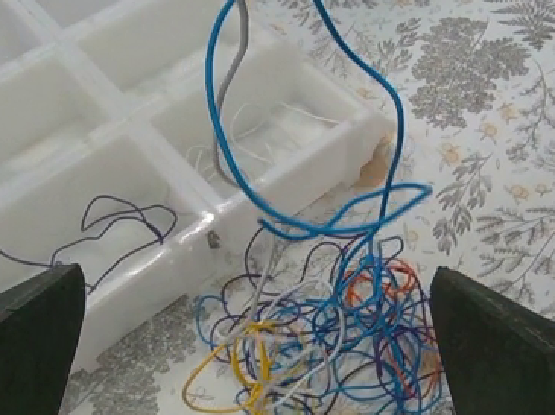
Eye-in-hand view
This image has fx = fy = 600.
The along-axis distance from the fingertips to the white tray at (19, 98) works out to 32 centimetres.
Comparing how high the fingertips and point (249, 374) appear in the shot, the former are higher.
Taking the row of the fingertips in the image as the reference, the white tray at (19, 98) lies above it.
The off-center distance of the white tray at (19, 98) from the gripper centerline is 21 centimetres left.
